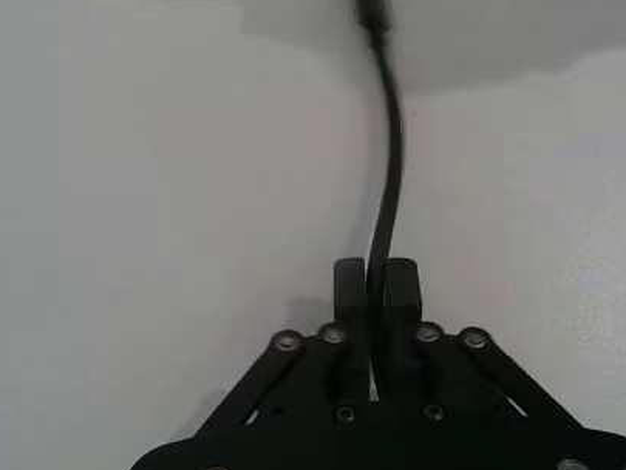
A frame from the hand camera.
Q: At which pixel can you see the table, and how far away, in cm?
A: (48,170), 21.7 cm
